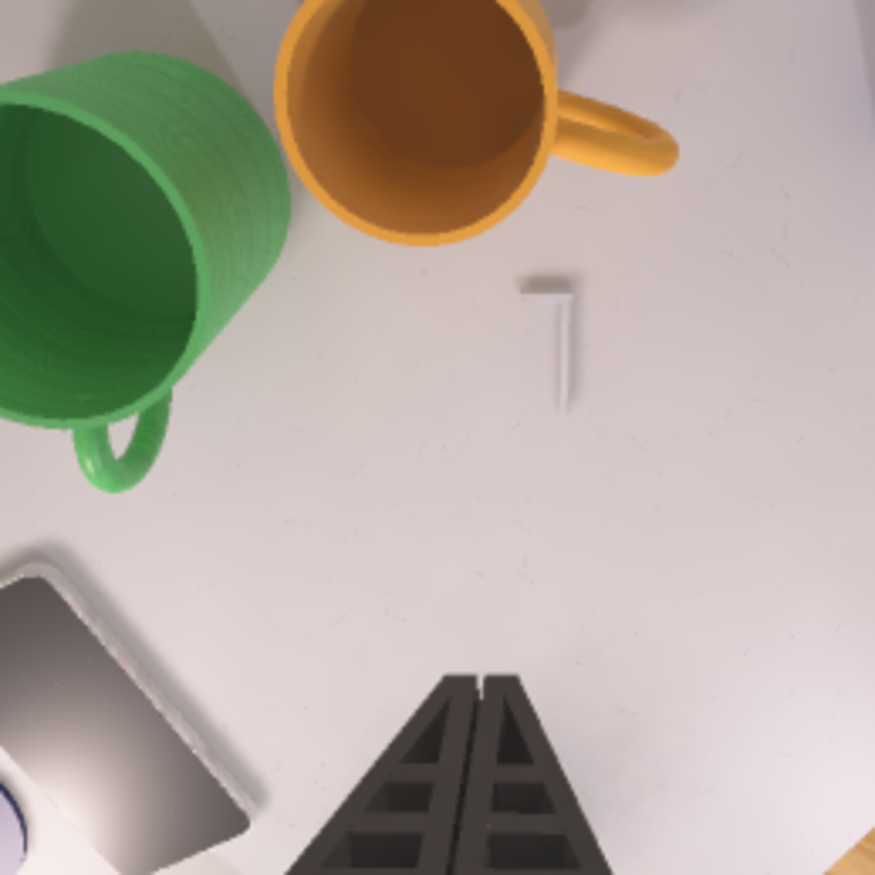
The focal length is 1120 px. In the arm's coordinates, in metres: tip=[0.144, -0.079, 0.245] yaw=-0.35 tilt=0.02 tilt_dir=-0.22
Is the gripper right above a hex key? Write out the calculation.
Hex key: pixel (562, 339)
Going straight down, the gripper lands at: (531, 198)
Offset right in the image ~ 0.011 m
Offset up in the image ~ -0.048 m
Image right, in the arm's axes = (cos(yaw), sin(yaw)) = (cos(-0.35), sin(-0.35)) = (0.939, -0.343)
Image up, in the arm's axes = (-sin(yaw), cos(yaw)) = (0.343, 0.939)
Move = offset right * image right + offset up * image up = 0.011 * (0.939, -0.343) + (-0.048) * (0.343, 0.939) = (-0.006, -0.049) m
New position = tip + move = (0.144, -0.079) + (-0.006, -0.049) = (0.138, -0.128) m
Distance to move = sqrt((-0.006)**2 + (-0.049)**2) = 0.049 m
Lined up (within 0.02 m)? 0.049 >= 0.02, so no
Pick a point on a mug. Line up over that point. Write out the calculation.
Mug: pixel (437, 99)
Going straight down, the gripper lands at: (531, 198)
Offset right in the image ~ -0.030 m
Offset up in the image ~ 0.032 m
Image right, in the arm's axes = (cos(yaw), sin(yaw)) = (cos(-0.35), sin(-0.35)) = (0.939, -0.343)
Image up, in the arm's axes = (-sin(yaw), cos(yaw)) = (0.343, 0.939)
Move = offset right * image right + offset up * image up = -0.030 * (0.939, -0.343) + 0.032 * (0.343, 0.939) = (-0.017, 0.040) m
New position = tip + move = (0.144, -0.079) + (-0.017, 0.040) = (0.127, -0.039) m
Distance to move = sqrt((-0.017)**2 + 0.040**2) = 0.043 m
Lined up already (within 0.02 m)? 0.043 >= 0.02, so no
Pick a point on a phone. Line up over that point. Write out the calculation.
Phone: pixel (82, 721)
Going straight down, the gripper lands at: (531, 198)
Offset right in the image ~ -0.184 m
Offset up in the image ~ -0.212 m
Image right, in the arm's axes = (cos(yaw), sin(yaw)) = (cos(-0.35), sin(-0.35)) = (0.939, -0.343)
Image up, in the arm's axes = (-sin(yaw), cos(yaw)) = (0.343, 0.939)
Move = offset right * image right + offset up * image up = -0.184 * (0.939, -0.343) + (-0.212) * (0.343, 0.939) = (-0.245, -0.136) m
New position = tip + move = (0.144, -0.079) + (-0.245, -0.136) = (-0.101, -0.215) m
Distance to move = sqrt((-0.245)**2 + (-0.136)**2) = 0.280 m
Lined up already (within 0.02 m)? 0.280 >= 0.02, so no
